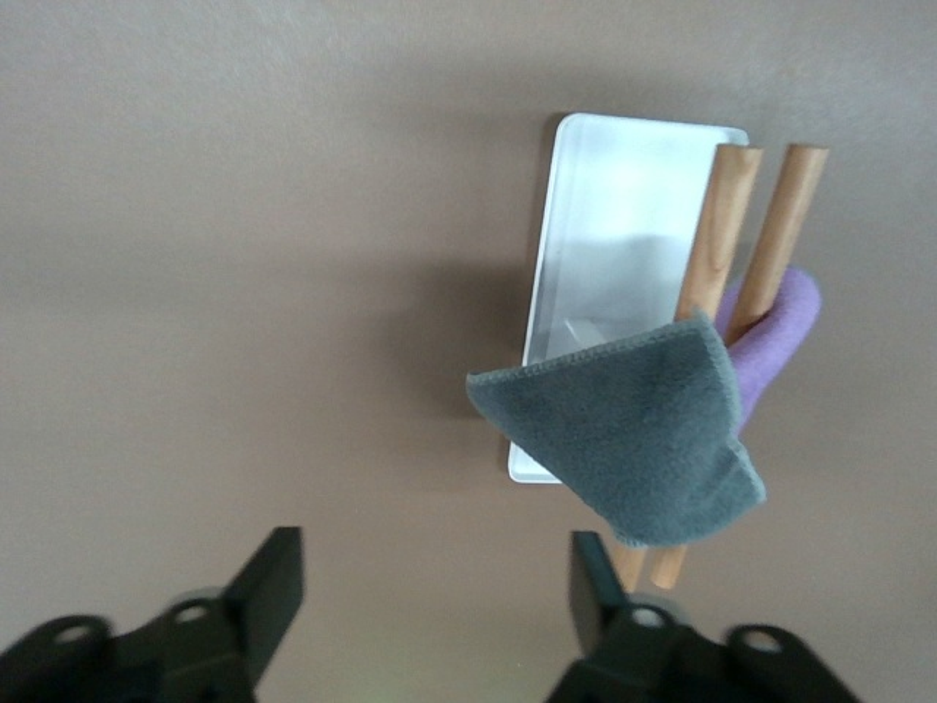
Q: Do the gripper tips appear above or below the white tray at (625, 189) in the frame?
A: below
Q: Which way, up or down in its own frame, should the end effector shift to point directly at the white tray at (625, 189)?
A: up
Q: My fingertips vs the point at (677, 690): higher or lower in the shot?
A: higher
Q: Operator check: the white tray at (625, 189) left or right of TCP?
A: right
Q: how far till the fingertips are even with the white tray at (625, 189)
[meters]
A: 0.170
